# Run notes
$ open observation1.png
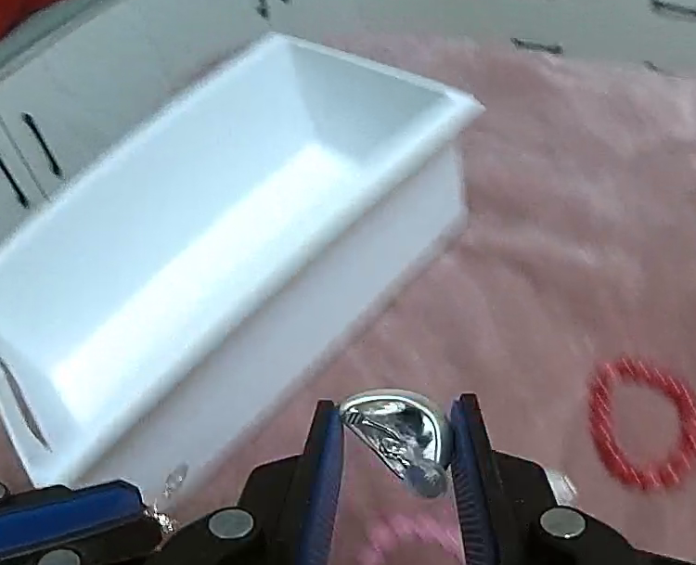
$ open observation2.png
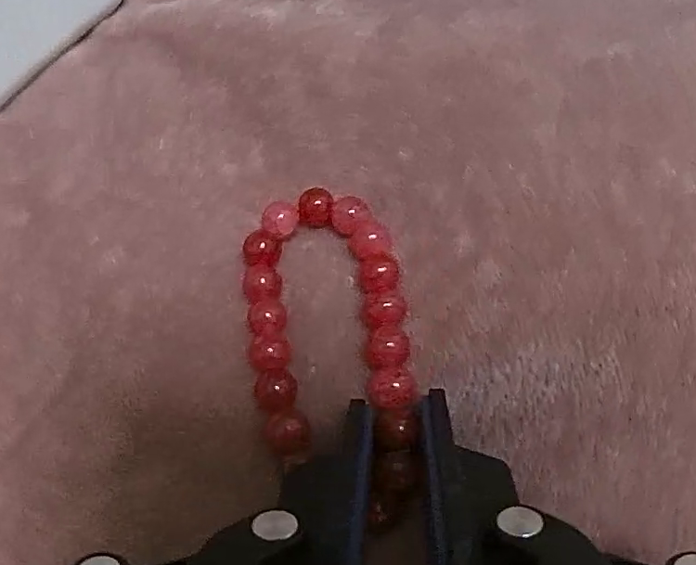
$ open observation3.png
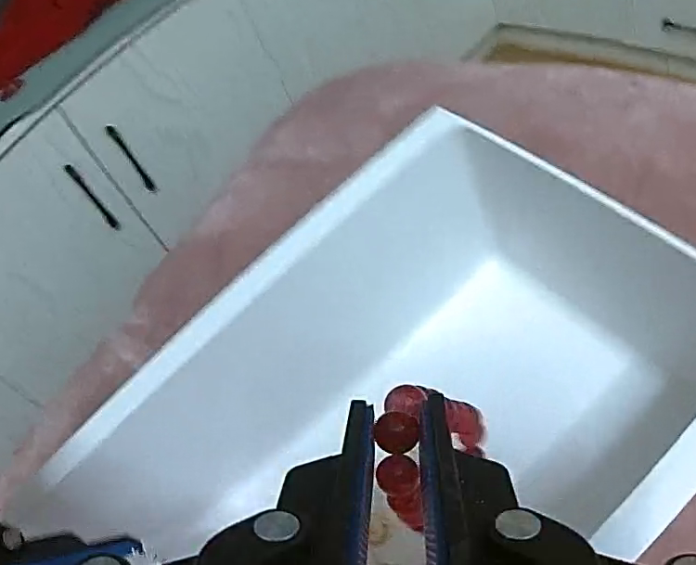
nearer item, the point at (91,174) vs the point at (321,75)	point at (91,174)
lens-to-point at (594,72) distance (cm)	34
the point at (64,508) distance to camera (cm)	23
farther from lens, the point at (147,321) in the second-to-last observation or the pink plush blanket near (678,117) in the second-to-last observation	point at (147,321) in the second-to-last observation
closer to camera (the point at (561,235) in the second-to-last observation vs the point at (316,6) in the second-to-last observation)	point at (561,235) in the second-to-last observation
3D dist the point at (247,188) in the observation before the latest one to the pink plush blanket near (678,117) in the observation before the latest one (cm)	11
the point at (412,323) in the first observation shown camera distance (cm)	33
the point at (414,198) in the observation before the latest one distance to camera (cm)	14
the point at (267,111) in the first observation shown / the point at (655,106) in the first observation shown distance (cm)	29
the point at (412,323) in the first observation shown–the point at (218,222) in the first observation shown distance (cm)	18
